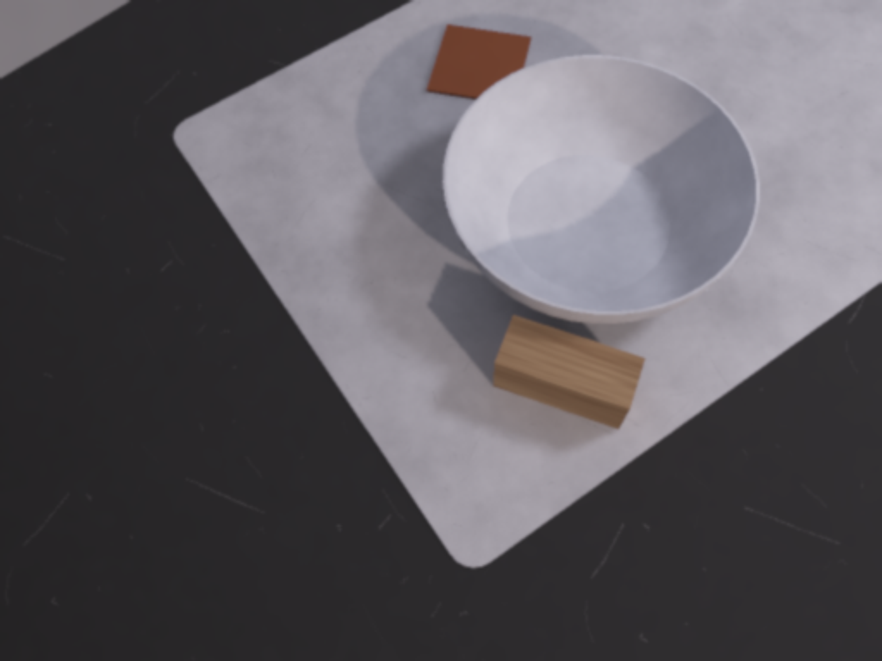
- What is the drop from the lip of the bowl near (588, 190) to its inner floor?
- Roughly 57 mm.
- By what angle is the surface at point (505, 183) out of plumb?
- Roughly 60 deg.
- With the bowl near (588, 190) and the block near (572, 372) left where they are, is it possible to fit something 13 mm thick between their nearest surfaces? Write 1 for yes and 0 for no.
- 0
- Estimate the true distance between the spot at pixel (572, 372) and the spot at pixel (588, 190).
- Roughly 167 mm.
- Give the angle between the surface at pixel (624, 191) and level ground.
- Roughly 0 deg.
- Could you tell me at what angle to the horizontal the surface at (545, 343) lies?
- Roughly 0 deg.
